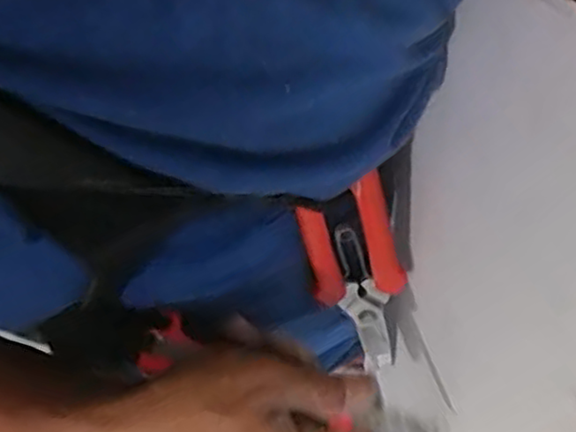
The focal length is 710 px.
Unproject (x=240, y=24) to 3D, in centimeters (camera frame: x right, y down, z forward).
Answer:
(-1.6, -6.5, 24.0)

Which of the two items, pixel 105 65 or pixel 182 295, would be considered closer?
pixel 105 65

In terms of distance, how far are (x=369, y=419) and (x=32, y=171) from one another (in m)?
0.228

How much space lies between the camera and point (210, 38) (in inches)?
9.47

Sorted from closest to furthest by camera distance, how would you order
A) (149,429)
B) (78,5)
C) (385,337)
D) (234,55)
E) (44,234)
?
(78,5) < (234,55) < (44,234) < (149,429) < (385,337)

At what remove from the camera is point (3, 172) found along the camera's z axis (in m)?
0.238

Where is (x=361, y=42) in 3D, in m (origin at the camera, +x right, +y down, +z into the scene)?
(0.027, -0.064, 0.261)

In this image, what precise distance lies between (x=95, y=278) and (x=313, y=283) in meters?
0.141

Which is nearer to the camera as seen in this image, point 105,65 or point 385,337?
point 105,65

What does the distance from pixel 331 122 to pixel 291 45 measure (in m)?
0.047

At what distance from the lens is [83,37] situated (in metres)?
0.227

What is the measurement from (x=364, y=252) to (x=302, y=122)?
137mm

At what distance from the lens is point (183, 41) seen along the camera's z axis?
0.782 ft

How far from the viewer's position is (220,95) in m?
0.258

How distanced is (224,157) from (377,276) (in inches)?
6.42

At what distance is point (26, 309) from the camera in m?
0.320

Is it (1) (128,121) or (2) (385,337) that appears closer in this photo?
(1) (128,121)

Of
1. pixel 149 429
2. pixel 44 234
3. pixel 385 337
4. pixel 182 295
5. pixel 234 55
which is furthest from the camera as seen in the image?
pixel 385 337

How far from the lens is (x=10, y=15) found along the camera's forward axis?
215 millimetres

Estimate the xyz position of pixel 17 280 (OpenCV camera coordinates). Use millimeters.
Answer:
(-115, 28, 299)

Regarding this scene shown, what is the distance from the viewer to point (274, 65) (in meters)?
0.256

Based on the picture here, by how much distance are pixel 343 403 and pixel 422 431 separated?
0.149ft

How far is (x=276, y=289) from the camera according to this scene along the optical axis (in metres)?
0.403
